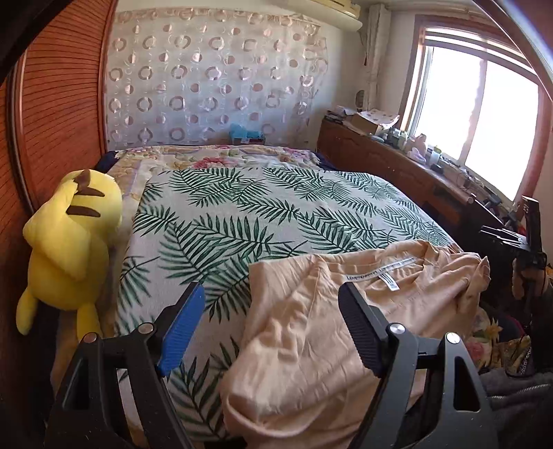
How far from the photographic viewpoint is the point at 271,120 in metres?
1.96

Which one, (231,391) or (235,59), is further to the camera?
(235,59)

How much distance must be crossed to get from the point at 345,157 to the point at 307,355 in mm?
2089

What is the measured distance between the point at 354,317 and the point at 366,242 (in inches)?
10.51

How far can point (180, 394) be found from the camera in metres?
0.12

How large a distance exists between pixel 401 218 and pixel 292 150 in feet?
4.04

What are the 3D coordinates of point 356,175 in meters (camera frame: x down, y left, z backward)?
(-0.169, -0.252, -0.579)

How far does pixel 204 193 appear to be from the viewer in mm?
361

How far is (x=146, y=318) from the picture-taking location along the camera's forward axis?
0.17 meters

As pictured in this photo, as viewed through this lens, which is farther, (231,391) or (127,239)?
(127,239)

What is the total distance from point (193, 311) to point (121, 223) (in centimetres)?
62.6

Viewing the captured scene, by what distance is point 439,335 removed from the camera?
0.17 meters

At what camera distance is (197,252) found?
0.825 ft

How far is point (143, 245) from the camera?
0.791 feet

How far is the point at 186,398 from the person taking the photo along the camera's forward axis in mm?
123

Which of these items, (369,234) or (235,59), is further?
(235,59)

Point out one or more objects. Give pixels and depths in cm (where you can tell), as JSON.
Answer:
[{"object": "yellow plush toy", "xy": [69, 249]}, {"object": "peach garment", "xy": [317, 319], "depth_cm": 18.5}, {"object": "leaf-print bed cover", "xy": [242, 214], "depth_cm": 33.1}, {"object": "wooden wardrobe door", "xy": [59, 121]}]

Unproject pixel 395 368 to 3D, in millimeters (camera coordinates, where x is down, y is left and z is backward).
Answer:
(43, -39, -49)
